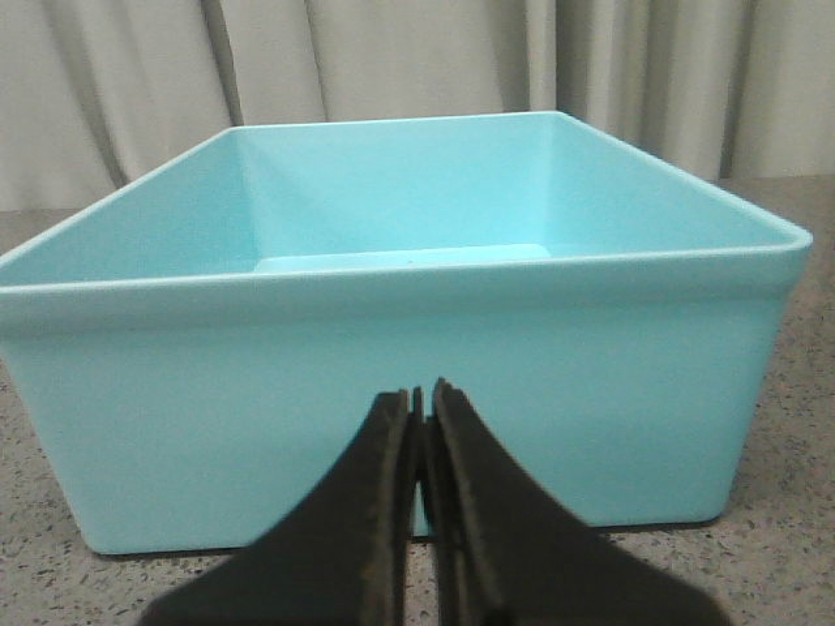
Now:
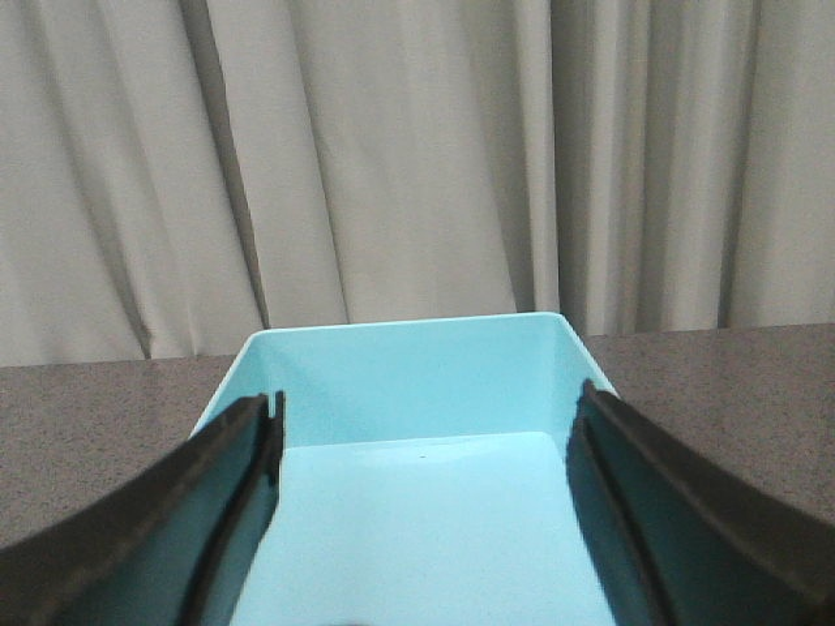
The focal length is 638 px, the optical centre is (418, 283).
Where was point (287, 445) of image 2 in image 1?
[266, 254]
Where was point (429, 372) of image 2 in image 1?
[419, 176]
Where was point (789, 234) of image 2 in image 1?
[799, 76]
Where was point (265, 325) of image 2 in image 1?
hidden
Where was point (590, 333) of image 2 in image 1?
hidden
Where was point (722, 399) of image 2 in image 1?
hidden
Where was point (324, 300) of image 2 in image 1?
hidden
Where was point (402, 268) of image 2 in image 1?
[392, 111]
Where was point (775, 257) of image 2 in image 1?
[783, 102]
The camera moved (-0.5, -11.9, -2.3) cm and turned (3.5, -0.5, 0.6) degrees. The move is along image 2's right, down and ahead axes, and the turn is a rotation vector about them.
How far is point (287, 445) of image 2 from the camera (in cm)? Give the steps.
Match in image 1: (266, 254)
Lens distortion: small
With the camera's turn undone = (266, 254) rotated by (-3.5, 0.5, -0.6) degrees = (272, 295)
Shift in y = 295 - 445 = -150 px
Pixels from centre = 295 - 283 = 12 px
Depth = (focal length * move down - pixels from centre * move ahead) / shift = (638 * (-11.9) - 12 * (-2.3)) / (-150) = (-7592.2 - (-27.6)) / (-150) = -7564.6 / (-150) = 50.4 cm
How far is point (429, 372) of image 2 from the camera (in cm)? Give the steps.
Match in image 1: (419, 176)
Lens distortion: small
With the camera's turn undone = (419, 176) rotated by (-3.5, 0.5, -0.6) degrees = (424, 216)
Shift in y = 216 - 372 = -156 px
Pixels from centre = 216 - 283 = -67 px
Depth = (focal length * move down - pixels from centre * move ahead) / shift = (638 * (-11.9) - (-67) * (-2.3)) / (-156) = (-7592.2 - 154.1) / (-156) = -7746.3 / (-156) = 49.7 cm
